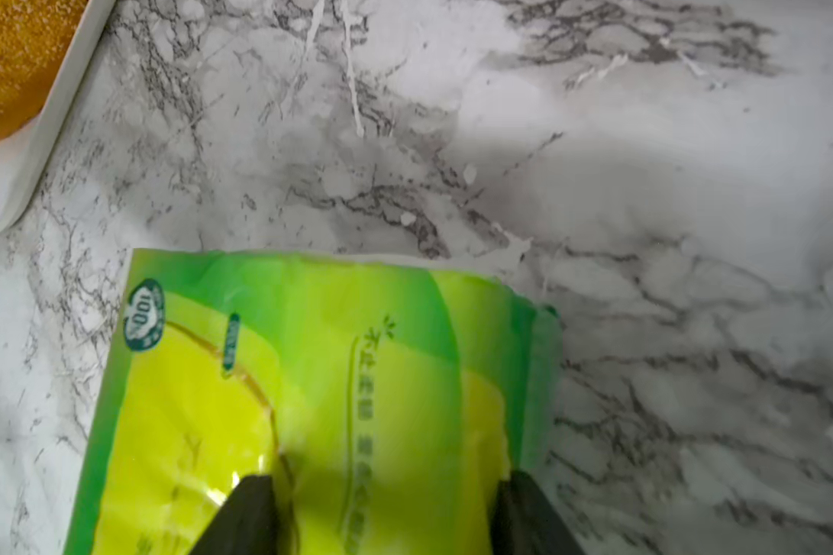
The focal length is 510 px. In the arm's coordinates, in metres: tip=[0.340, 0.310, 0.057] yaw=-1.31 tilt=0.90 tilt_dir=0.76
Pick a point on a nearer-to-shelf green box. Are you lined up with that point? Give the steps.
Nearer-to-shelf green box: at (305, 392)
Where the gripper would land if it went straight down: (388, 509)
Gap right in the image ≈ -0.006 m
Gap up in the image ≈ 0.019 m
Image right, in the arm's axes = (cos(yaw), sin(yaw)) = (cos(-1.31), sin(-1.31)) = (0.258, -0.966)
Image up, in the arm's axes = (-sin(yaw), cos(yaw)) = (0.966, 0.258)
Move = gap right × image right + gap up × image up = -0.006 × (0.258, -0.966) + 0.019 × (0.966, 0.258) = (0.017, 0.011) m
Goal = tip + move = (0.340, 0.310) + (0.017, 0.011) = (0.357, 0.321) m
Length of the move = √(0.017² + 0.011²) = 0.02025 m
Lined up (within 0.02 m)? 0.02025 ≥ 0.02, so no
